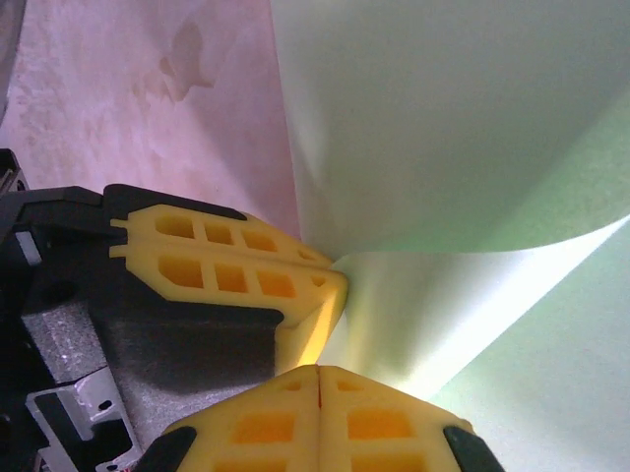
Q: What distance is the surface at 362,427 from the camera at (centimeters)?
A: 7.1 centimeters
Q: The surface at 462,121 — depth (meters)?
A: 0.085 meters
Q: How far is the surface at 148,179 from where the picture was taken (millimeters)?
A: 213 millimeters
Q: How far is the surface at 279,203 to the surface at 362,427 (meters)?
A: 0.084 meters
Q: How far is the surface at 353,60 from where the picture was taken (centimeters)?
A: 10.1 centimeters
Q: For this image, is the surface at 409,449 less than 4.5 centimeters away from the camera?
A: no
